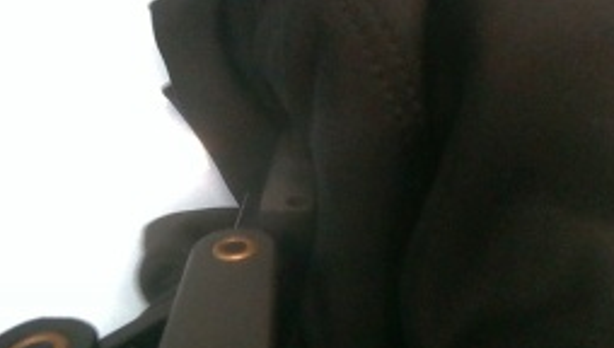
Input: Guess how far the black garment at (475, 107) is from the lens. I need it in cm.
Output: Somewhere near 6.4 cm.
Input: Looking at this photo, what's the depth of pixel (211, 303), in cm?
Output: Approximately 6.6 cm.
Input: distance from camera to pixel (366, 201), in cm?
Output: Close to 7.6 cm.
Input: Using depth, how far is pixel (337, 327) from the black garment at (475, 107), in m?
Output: My estimate is 0.035 m.
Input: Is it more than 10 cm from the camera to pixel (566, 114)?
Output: nope
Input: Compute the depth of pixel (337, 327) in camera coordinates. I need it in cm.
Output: About 7.4 cm.
